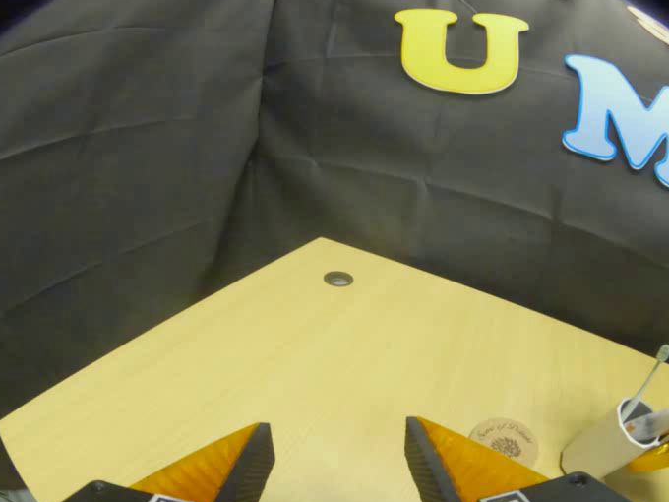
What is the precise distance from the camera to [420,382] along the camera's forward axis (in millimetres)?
407

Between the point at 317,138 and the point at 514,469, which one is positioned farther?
the point at 317,138

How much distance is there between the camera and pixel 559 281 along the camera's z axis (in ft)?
1.991

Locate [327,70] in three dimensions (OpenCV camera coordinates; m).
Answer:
(-0.023, -0.592, 0.765)

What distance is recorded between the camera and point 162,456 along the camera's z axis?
9.52 inches

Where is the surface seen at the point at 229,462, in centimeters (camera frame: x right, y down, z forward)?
(-4.1, 8.9, 8.9)

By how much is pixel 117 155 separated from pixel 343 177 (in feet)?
1.903

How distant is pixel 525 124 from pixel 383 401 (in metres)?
0.704

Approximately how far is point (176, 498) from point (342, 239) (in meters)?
0.843

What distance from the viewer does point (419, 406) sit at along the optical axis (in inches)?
14.36

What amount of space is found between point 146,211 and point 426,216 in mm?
689

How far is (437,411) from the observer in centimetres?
35.6

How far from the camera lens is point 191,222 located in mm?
811

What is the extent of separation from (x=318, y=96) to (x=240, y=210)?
46.2 cm

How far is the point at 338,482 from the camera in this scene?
247 millimetres

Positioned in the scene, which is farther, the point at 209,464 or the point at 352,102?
the point at 352,102

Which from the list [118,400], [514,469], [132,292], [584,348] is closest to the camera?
[514,469]

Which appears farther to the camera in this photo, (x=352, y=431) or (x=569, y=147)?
(x=569, y=147)

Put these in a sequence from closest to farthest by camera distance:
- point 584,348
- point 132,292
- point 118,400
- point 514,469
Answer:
1. point 514,469
2. point 118,400
3. point 584,348
4. point 132,292

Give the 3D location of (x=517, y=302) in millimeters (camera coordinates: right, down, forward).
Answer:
(452, 129, 672)

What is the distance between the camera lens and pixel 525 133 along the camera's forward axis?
22.73 inches

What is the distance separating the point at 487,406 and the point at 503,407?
0.028 m

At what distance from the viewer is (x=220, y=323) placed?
1.607ft
